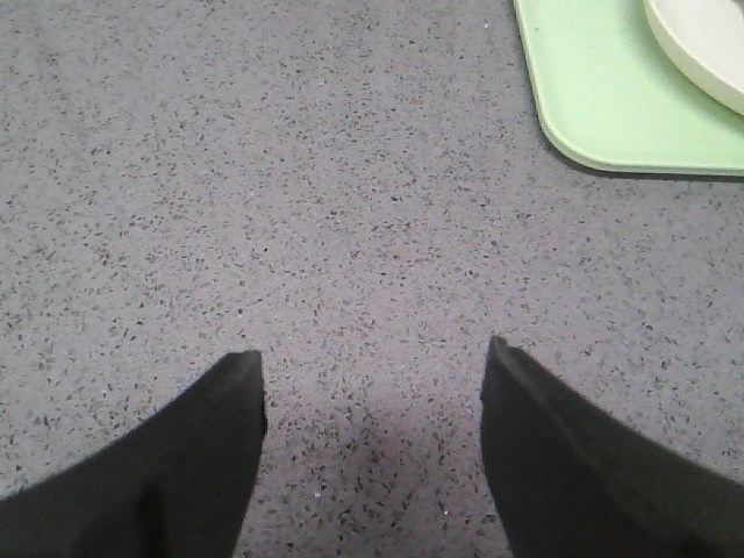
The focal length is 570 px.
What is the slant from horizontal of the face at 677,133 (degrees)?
0°.
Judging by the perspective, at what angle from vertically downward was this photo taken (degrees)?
29°.
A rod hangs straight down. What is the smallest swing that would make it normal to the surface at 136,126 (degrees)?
0°.
